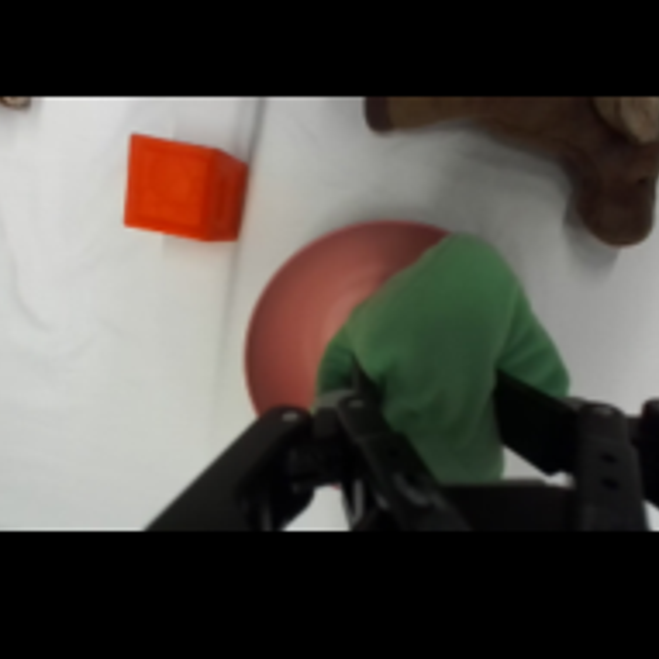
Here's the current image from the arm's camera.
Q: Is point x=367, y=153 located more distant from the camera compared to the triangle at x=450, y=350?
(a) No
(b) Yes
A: b
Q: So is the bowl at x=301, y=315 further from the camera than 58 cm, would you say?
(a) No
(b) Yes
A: a
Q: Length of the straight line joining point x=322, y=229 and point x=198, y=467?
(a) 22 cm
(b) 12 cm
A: a
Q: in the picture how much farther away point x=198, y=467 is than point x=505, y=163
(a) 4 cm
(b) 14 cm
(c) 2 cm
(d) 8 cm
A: d
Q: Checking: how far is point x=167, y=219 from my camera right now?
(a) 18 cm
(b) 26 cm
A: b
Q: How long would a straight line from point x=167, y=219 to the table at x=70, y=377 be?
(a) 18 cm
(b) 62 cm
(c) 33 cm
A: a
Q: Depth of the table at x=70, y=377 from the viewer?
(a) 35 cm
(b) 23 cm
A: a
